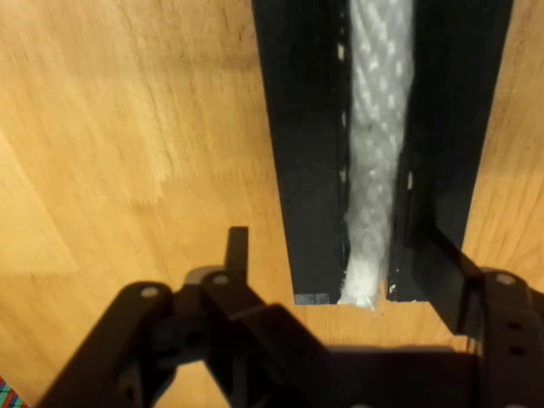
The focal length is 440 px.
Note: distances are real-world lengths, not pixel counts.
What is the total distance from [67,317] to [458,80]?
32.0 centimetres

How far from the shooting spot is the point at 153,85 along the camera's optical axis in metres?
0.200

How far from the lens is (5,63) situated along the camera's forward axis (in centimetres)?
19.9

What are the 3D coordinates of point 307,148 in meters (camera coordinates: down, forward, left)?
(-0.019, 0.146, -0.012)

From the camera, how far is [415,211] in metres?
0.158

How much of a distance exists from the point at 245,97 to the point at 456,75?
0.099 meters

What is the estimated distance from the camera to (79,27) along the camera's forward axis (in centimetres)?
18.5

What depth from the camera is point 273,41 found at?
0.125 meters

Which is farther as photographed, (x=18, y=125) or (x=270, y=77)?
(x=18, y=125)

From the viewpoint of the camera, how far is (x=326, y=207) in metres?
0.161

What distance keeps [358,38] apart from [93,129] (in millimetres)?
151

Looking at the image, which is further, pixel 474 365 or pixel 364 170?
pixel 364 170

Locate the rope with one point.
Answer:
[379,107]

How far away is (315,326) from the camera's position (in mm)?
313

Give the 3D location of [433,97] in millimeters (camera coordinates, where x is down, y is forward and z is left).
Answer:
(-31, 131, -47)

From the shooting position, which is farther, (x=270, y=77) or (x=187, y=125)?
(x=187, y=125)

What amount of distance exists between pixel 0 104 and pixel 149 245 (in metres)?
0.112

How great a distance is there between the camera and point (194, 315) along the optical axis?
0.113m
